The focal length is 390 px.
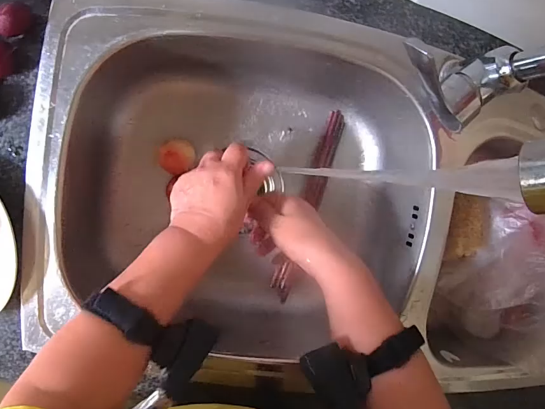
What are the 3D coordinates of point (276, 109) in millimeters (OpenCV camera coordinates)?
(8, -126, 515)

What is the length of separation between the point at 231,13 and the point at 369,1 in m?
0.146

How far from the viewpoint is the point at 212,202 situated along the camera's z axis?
0.358 meters

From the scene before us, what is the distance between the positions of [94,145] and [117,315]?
0.741 ft

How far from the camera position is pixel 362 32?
0.369m

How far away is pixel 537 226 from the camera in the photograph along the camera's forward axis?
43.5cm

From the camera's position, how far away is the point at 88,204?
419 mm

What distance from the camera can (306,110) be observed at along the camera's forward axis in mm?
515

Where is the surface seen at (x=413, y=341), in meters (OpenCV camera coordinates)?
(0.131, 0.119, 0.323)

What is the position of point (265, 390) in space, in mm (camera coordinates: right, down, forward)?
(-1, 212, 416)

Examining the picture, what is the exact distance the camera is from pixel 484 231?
479 millimetres

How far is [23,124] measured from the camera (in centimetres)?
32.9

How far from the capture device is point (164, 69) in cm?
46.1

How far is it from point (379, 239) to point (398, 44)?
24.6 centimetres

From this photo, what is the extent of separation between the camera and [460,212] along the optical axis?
1.459 ft

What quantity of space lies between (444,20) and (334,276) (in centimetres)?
30.9
